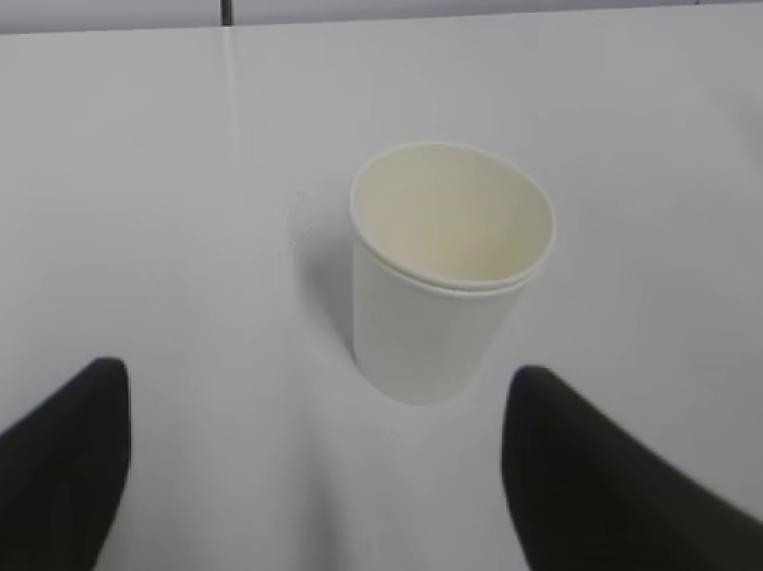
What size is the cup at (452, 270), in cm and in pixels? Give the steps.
Physical span ≈ 9.8 cm
Endpoints: (452, 144), (452, 395)
Span in the image = 395 − 144 = 251 px
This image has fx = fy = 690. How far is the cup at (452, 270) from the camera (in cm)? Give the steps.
Depth = focal length × physical span / span in the image = 690 × 9.8 / 251 = 26.9 cm
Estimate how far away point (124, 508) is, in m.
0.241
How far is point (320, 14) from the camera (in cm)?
50.9
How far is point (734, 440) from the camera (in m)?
0.273
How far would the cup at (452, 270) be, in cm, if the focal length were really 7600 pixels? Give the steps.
Depth = focal length × physical span / span in the image = 7600 × 9.8 / 251 = 296.7 cm
